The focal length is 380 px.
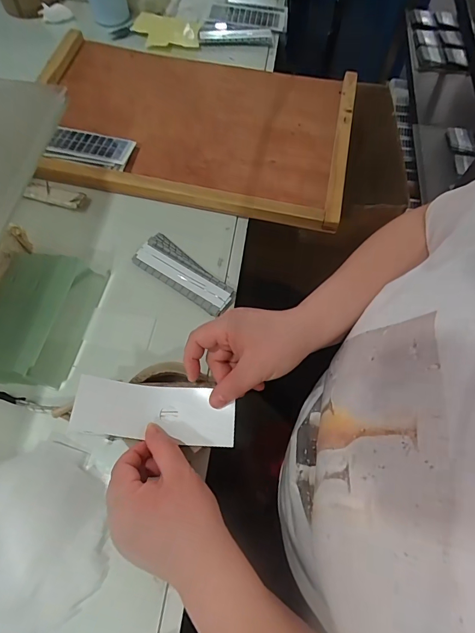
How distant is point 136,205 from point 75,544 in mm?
398

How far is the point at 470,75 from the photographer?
121.9 centimetres

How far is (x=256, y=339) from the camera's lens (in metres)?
0.321

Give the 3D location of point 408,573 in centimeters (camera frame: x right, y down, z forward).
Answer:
(9.6, 14.5, 21.4)

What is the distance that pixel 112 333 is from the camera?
0.435 metres

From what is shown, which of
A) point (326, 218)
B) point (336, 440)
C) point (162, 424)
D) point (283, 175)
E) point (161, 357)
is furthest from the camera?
point (283, 175)

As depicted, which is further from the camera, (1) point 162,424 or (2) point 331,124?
(2) point 331,124

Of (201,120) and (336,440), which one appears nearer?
(336,440)

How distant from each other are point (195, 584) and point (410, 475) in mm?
164

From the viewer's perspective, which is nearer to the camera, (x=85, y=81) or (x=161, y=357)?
(x=161, y=357)

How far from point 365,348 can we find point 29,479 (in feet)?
1.090

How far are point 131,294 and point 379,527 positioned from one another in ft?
1.137

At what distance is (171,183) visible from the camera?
500mm

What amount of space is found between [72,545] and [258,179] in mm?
479

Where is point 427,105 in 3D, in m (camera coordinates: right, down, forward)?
(0.622, -0.694, 1.242)

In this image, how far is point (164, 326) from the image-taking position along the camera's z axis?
1.438 ft

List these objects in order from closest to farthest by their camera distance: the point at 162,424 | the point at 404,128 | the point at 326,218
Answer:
the point at 162,424
the point at 326,218
the point at 404,128

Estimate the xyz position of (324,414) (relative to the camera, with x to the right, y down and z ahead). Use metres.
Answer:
(0.075, 0.085, 0.329)

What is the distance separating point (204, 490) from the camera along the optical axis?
30.1 cm

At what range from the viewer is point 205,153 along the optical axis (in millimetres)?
553

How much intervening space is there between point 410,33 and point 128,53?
111.8 cm

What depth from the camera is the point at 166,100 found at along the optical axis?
59.1 cm

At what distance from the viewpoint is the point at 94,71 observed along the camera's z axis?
61.7 centimetres
